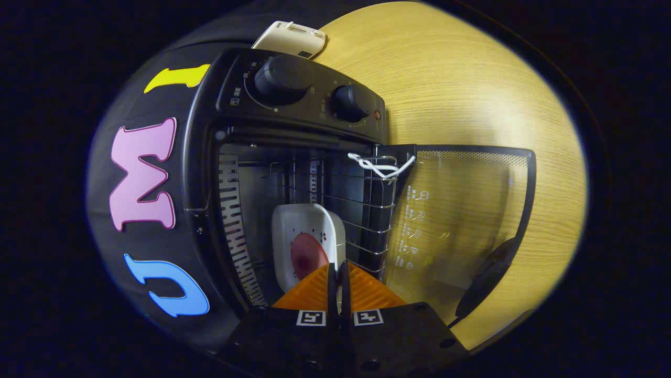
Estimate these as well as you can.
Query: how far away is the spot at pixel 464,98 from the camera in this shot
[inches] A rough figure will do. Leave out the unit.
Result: 5
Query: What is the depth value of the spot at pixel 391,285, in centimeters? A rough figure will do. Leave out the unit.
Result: 17
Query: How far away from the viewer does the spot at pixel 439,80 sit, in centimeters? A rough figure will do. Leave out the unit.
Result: 13
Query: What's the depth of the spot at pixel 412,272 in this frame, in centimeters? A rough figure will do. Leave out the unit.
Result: 16
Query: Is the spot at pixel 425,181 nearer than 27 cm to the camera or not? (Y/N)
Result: Y
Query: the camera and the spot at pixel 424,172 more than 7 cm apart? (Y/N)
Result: Y
